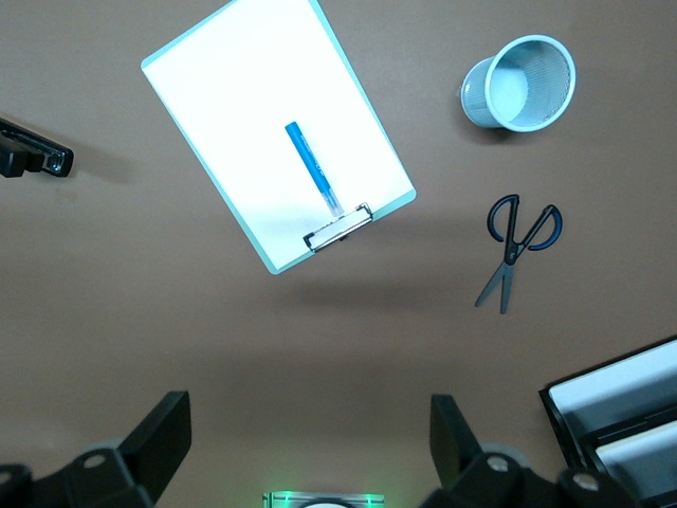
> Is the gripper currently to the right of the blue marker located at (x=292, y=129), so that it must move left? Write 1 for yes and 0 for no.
1
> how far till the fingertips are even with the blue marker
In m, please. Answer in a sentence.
Along where the gripper points, the separation between its tips and the blue marker is 0.358 m.
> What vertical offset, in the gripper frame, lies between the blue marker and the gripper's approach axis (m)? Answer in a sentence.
Looking through the wrist camera, the vertical separation between the gripper's forward line and the blue marker is 0.173 m up.
